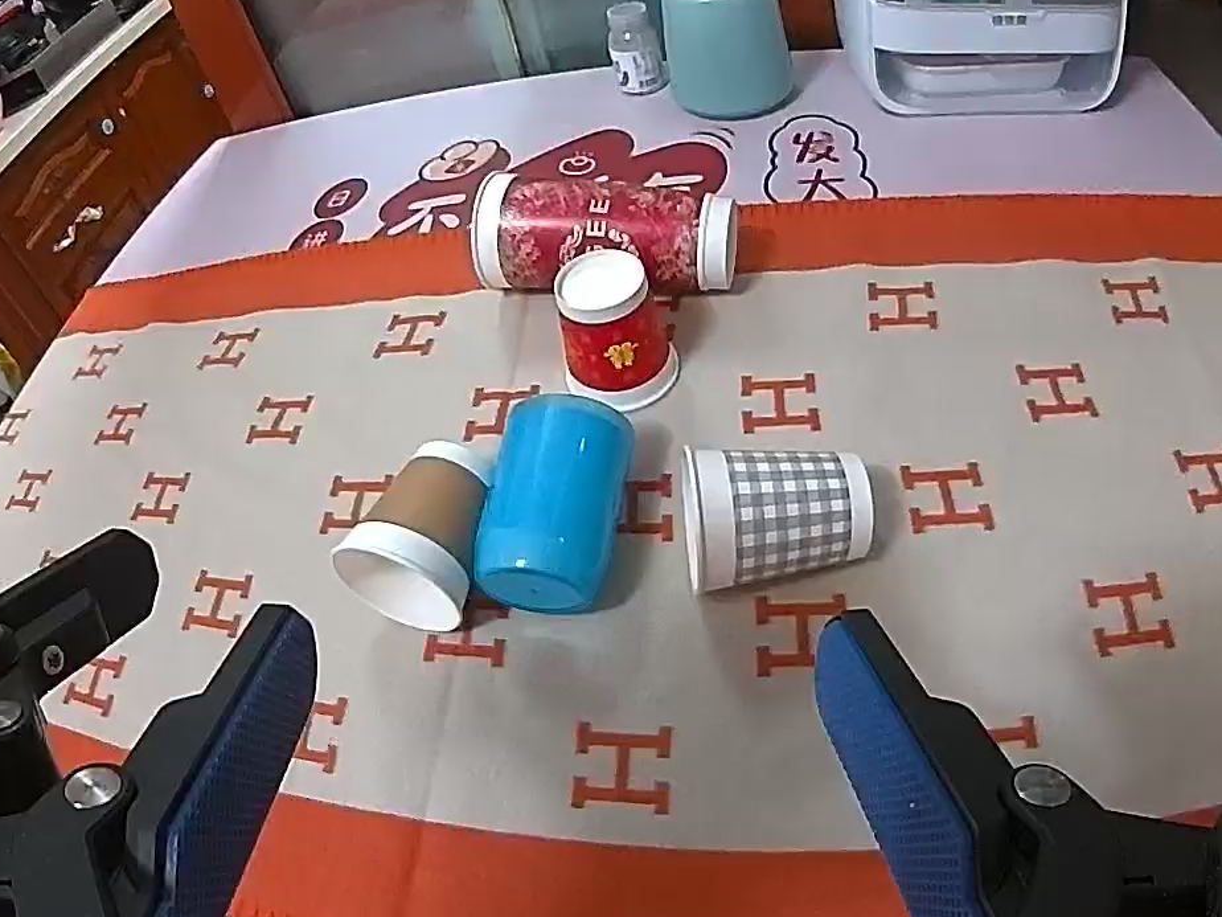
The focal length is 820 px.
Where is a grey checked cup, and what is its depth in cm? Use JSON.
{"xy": [778, 520], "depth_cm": 38.9}
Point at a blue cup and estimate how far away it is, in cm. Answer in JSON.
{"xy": [553, 503], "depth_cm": 42.8}
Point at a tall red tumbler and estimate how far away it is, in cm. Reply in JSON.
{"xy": [603, 229], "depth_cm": 55.8}
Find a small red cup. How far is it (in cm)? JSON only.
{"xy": [616, 331], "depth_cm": 49.6}
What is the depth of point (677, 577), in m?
0.449
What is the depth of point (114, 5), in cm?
176.4
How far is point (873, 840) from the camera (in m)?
0.329
